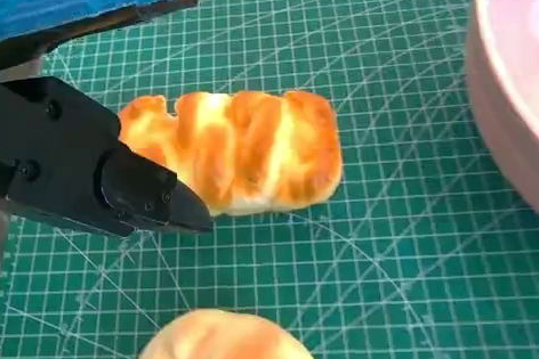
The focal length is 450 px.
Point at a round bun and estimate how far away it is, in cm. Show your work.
Location: (225, 351)
Opposite edges: (145, 347), (304, 347)
Span in the image = 304 - 145 = 159 px
Real span: about 6.4 cm
Depth = focal length * real span / span in the image = 450 * 6.4 / 159 = 18.1 cm
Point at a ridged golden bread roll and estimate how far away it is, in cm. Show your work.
Location: (233, 148)
Opposite edges: (229, 93), (234, 215)
Span in the image = sqrt((234 - 229)^2 + (215 - 93)^2) = 122 px
Real span: about 5.8 cm
Depth = focal length * real span / span in the image = 450 * 5.8 / 122 = 21.4 cm
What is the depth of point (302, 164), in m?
0.20
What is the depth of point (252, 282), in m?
0.21
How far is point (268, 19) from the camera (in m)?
0.29
